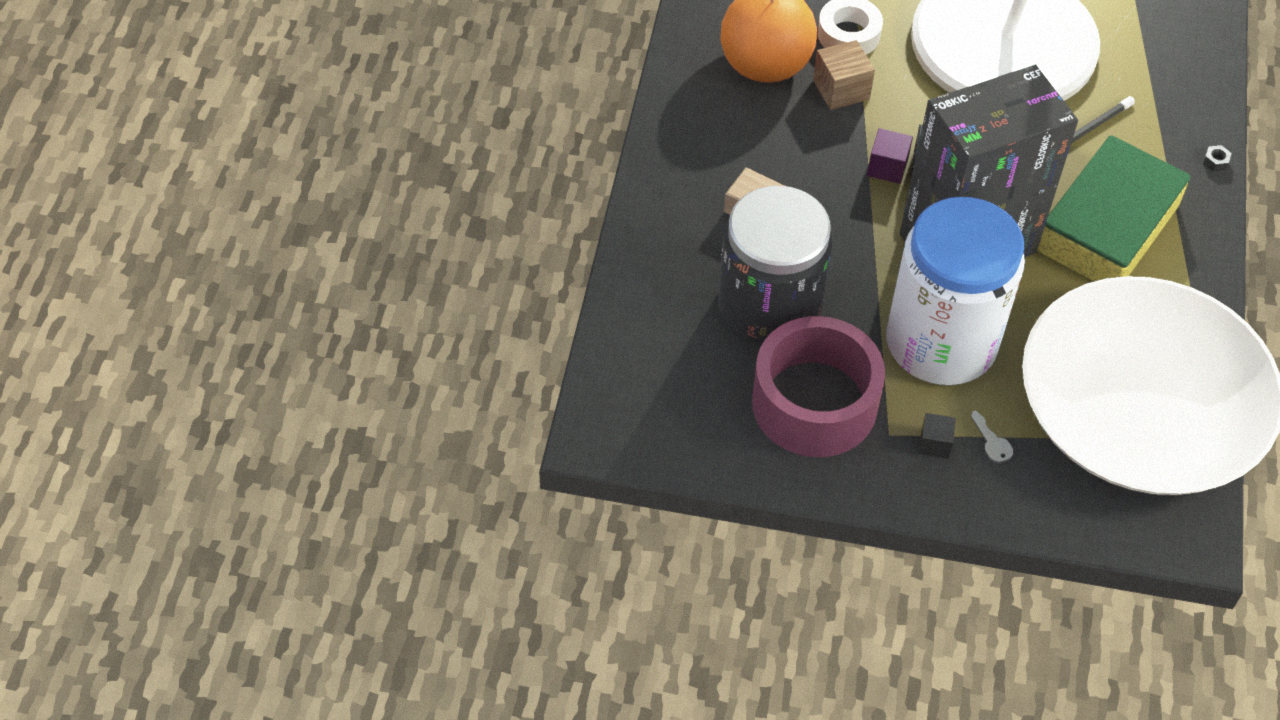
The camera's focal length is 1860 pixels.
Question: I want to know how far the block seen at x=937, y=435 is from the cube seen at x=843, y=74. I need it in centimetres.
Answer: 35cm

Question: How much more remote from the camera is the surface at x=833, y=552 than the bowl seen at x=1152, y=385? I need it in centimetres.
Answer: 82cm

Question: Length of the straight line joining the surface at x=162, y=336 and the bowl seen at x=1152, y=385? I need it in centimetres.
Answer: 141cm

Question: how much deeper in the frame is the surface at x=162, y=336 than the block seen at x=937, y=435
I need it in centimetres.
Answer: 103cm

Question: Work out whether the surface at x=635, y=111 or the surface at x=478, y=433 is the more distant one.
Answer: the surface at x=478, y=433

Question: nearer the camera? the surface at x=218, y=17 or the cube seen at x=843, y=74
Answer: the cube seen at x=843, y=74

